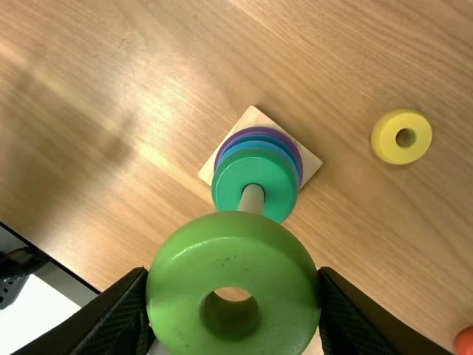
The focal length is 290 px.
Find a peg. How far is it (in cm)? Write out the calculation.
Position in the image: (251, 200)
Edge pixels: (241, 196), (263, 200)
Span in the image = √((263 − 241)² + (200 − 196)²) = 22 px
Real span ≈ 1.3 cm
Depth = focal length × real span / span in the image = 290 × 1.3 / 22 = 17.1 cm
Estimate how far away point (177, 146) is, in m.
0.290
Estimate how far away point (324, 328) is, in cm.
8.6
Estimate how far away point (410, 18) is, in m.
0.239
